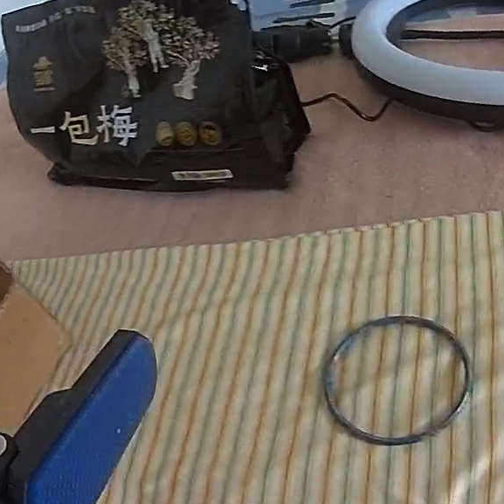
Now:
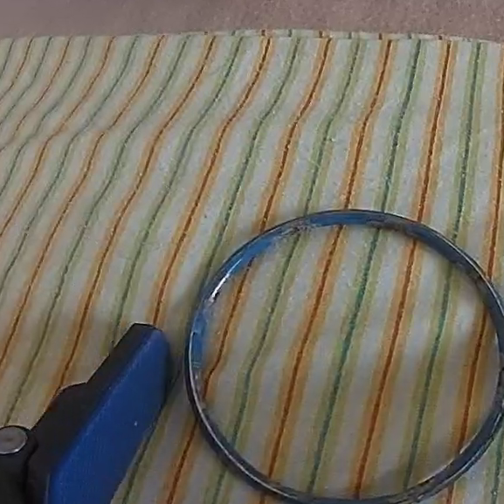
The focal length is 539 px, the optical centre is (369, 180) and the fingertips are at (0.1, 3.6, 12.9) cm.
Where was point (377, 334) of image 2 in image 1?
[408, 369]
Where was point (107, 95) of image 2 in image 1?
[246, 277]
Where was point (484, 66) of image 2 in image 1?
[444, 231]
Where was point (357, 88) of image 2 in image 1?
[381, 255]
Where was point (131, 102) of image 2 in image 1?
[262, 279]
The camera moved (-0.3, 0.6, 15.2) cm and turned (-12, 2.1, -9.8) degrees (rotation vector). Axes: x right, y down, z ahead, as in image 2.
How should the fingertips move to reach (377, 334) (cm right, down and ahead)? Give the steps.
Match in image 1: (408, 369)
Lens distortion: too large to triangulate
Depth ≈ 11.2 cm
Right of the camera = (x − centre x) × depth ÷ focal length = (377 − 369) × 11.2 ÷ 539 = 0.2 cm
Down from the camera = (y − centre y) × depth ÷ focal length = (334 − 180) × 11.2 ÷ 539 = 3.2 cm
From the fingertips = (right, down, depth) − fingertips = (0.2, 3.2, 11.2) − (0.1, 3.6, 12.9) = (0.1, -0.4, -1.7) cm
Would the fingertips close on that exact spot? yes
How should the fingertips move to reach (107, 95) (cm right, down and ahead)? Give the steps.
Match in image 1: (246, 277)
Lens distortion: too large to triangulate
Depth ≈ 15.6 cm
Right of the camera ≈ -8.3 cm
Down from the camera ≈ -2.7 cm
From the fingertips = (right, down, depth) − fingertips = (-8.3, -2.7, 15.6) − (0.1, 3.6, 12.9) = (-8.4, -6.3, 2.7) cm
Would the fingertips close on that exact spot? no
